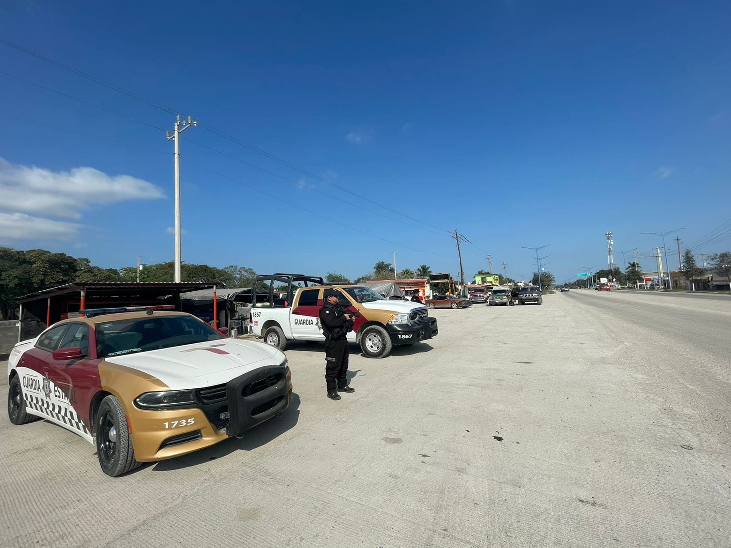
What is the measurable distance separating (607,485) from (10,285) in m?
40.0

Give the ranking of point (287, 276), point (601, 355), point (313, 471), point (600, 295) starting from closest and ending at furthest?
point (313, 471), point (601, 355), point (287, 276), point (600, 295)

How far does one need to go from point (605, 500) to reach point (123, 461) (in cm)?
413

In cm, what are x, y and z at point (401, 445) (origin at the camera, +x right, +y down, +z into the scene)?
(38, 182, 390)

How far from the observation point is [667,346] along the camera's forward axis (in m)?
9.06

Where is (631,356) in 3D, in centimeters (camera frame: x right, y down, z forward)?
(576, 180, 801)

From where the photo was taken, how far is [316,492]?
307 centimetres

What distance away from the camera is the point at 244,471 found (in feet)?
11.5

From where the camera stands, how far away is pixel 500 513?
8.84 ft

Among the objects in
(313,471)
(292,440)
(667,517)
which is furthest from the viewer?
(292,440)

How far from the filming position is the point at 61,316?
1220 cm

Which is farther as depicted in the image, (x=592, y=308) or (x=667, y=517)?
(x=592, y=308)

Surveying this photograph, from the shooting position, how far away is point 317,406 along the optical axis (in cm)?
538

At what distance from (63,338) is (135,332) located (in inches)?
40.4

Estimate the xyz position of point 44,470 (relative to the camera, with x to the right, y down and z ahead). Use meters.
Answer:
(-3.31, 2.03, 3.76)

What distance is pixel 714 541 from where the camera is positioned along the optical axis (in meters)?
2.34

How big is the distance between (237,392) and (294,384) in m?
3.25

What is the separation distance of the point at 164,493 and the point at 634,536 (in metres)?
3.60

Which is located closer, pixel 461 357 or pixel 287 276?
pixel 461 357

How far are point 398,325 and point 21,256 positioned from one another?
38.4 m

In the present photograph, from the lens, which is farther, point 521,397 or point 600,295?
point 600,295

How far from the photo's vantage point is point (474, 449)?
3.73 metres

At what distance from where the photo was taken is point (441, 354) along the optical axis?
901cm
